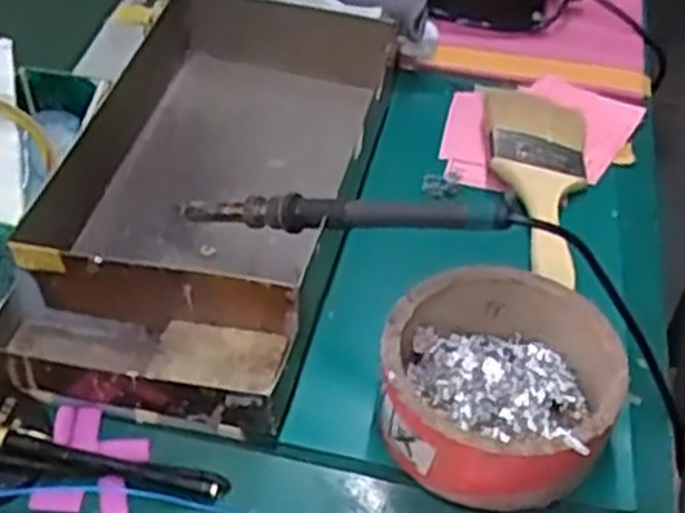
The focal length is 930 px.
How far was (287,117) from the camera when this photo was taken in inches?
25.96

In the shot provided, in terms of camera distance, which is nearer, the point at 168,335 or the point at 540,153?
the point at 168,335

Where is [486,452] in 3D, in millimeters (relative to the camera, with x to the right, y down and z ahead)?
(68, 92, 431)

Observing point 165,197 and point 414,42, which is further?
point 414,42

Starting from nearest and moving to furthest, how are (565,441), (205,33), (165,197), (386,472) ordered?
(565,441)
(386,472)
(165,197)
(205,33)

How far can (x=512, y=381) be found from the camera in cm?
50.9

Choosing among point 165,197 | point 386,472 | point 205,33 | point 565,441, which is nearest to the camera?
point 565,441

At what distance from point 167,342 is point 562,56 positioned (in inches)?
17.23

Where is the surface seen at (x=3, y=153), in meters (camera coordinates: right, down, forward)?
(-0.199, -0.061, 0.550)

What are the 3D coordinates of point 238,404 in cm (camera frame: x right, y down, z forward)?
(-5.2, 7.4, 45.9)

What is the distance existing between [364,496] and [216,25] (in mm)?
370

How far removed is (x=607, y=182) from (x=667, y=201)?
125.1 cm

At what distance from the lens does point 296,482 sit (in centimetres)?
47.0

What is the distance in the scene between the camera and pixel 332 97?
0.681 metres

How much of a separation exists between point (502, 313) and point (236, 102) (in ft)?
0.844

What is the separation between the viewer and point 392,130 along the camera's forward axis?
27.04 inches

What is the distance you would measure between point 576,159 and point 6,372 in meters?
0.399

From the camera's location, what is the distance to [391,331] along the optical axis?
475 mm

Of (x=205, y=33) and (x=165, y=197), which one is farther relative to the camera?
(x=205, y=33)

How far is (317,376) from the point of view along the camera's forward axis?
529 mm

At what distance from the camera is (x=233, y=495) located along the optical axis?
46.5 centimetres

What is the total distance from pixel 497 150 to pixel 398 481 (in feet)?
0.835

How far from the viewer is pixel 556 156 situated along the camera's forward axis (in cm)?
64.5
